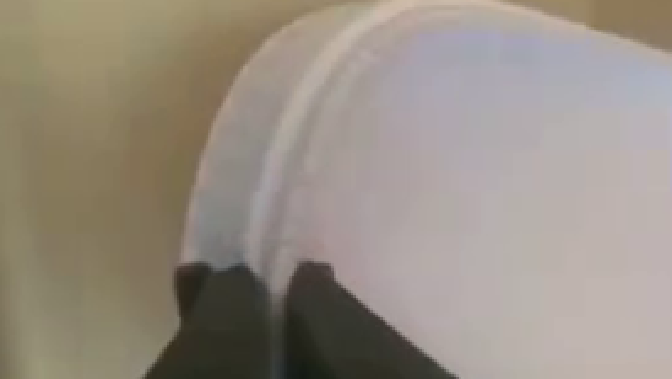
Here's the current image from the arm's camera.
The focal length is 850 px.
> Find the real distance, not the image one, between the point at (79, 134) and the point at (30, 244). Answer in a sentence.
The segment joining the point at (79, 134) and the point at (30, 244) has a length of 1.8 centimetres.
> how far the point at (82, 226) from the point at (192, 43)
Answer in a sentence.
The vector from the point at (82, 226) to the point at (192, 43) has a length of 3.3 centimetres.
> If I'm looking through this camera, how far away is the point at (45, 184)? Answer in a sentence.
The depth of the point at (45, 184) is 12.4 centimetres.
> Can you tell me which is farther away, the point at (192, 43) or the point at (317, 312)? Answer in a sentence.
Of the point at (192, 43) and the point at (317, 312), the one with the larger depth is the point at (192, 43).
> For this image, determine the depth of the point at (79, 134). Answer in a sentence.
The point at (79, 134) has a depth from the camera of 12.5 centimetres.
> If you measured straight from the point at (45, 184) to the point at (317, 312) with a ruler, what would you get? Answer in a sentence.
The point at (45, 184) and the point at (317, 312) are 5.6 centimetres apart.
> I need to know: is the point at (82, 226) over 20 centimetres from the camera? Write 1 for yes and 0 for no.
0
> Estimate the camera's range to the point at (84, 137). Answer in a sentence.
The distance between the lens and the point at (84, 137) is 12.5 centimetres.
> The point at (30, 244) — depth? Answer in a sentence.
The point at (30, 244) lies at roughly 12.4 centimetres from the camera.
